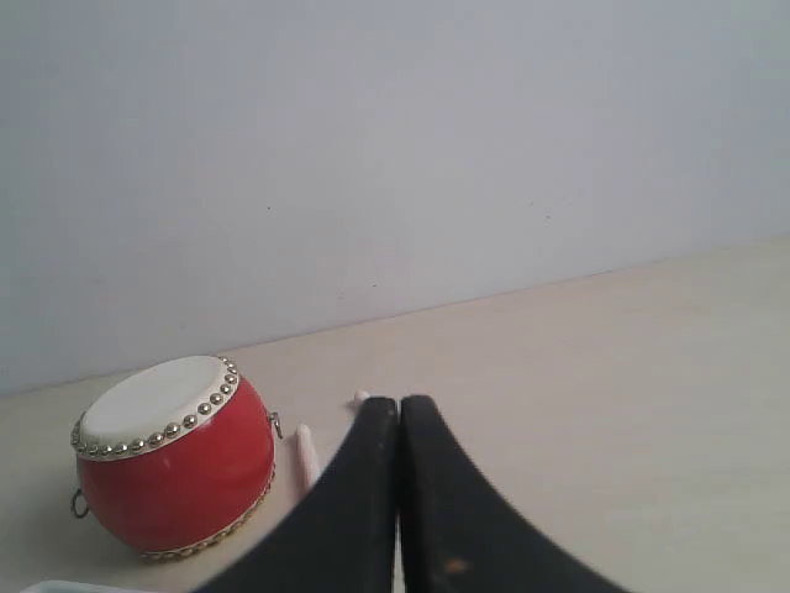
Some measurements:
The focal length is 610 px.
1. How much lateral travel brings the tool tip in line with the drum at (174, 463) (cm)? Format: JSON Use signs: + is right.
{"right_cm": -14.6}
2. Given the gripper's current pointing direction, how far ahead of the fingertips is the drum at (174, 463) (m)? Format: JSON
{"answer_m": 0.242}
